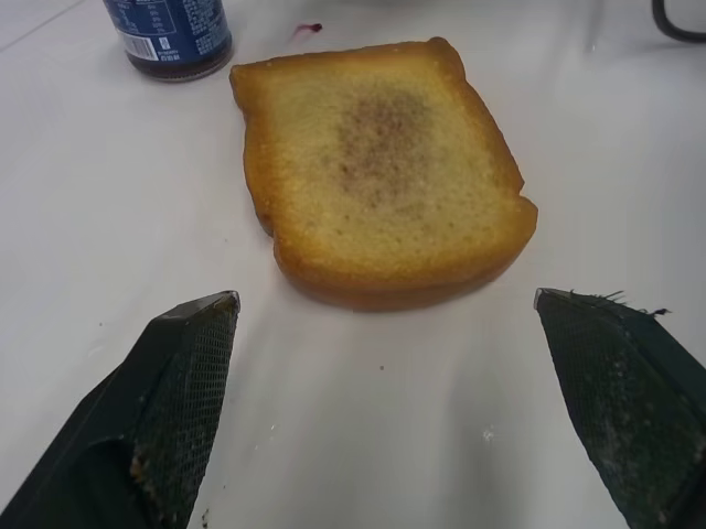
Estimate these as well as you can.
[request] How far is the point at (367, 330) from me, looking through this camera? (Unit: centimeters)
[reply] 15.7
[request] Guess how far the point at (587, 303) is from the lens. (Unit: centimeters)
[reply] 8.1
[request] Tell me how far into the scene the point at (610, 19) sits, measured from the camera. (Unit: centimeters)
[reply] 26.6
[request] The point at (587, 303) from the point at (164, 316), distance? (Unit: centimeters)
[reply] 7.8
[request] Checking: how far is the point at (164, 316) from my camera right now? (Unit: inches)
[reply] 3.1
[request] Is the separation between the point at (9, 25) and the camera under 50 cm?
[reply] Yes
